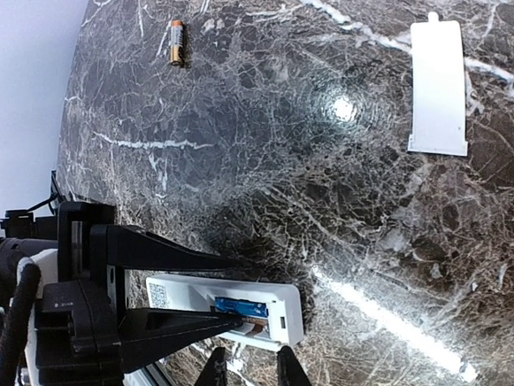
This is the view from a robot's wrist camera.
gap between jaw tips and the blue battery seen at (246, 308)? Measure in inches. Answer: 3.0in in a straight line.
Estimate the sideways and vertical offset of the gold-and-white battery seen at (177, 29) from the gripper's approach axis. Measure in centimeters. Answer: It's 6.4cm to the left and 12.6cm up in the gripper's frame.
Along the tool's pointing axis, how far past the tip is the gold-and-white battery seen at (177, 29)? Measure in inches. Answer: Looks like 8.1in.
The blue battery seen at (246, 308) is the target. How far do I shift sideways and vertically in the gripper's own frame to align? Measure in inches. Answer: The in-plane displacement from the gripper axis to the blue battery seen at (246, 308) amounts to 0.1in to the left and 1.6in down.
